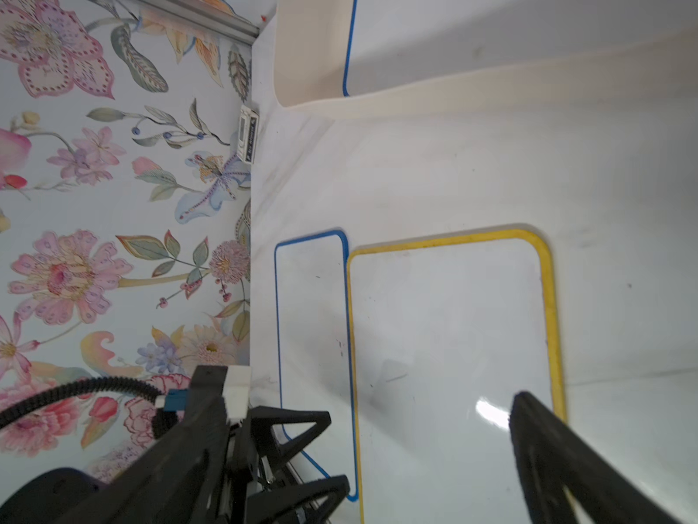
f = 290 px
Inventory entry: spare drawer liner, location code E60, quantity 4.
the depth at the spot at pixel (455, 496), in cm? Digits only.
24.9
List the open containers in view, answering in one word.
Box
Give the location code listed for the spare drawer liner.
The location code listed for the spare drawer liner is E60.
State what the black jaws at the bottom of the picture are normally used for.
They are used for gripping and picking up objects.
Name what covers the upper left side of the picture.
Floral-patterned wall covering
